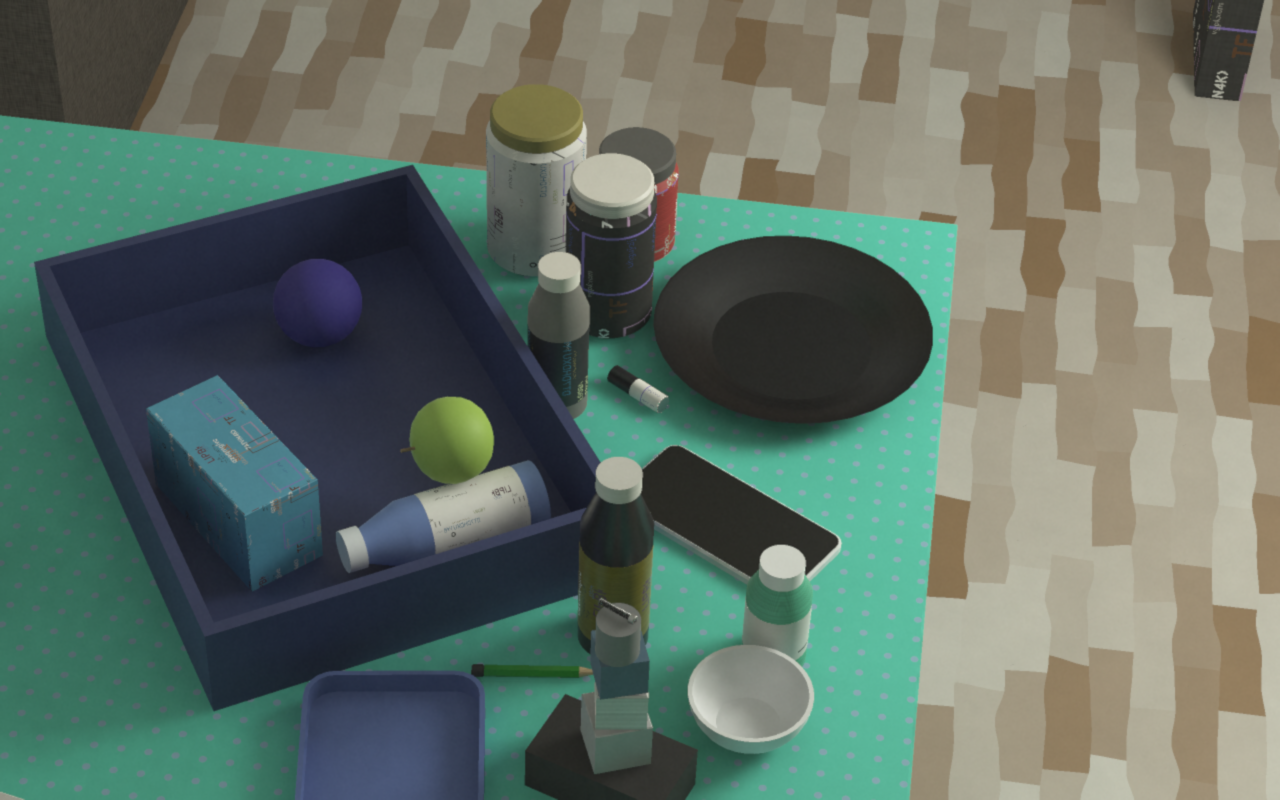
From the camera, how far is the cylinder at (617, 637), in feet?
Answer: 5.3 feet.
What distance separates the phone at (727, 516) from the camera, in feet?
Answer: 6.3 feet.
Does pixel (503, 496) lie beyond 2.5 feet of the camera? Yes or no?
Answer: Yes.
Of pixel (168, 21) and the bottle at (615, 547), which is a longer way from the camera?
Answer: Pixel (168, 21).
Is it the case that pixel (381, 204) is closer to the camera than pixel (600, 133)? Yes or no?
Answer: Yes.
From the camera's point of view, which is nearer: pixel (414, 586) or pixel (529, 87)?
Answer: Pixel (414, 586).
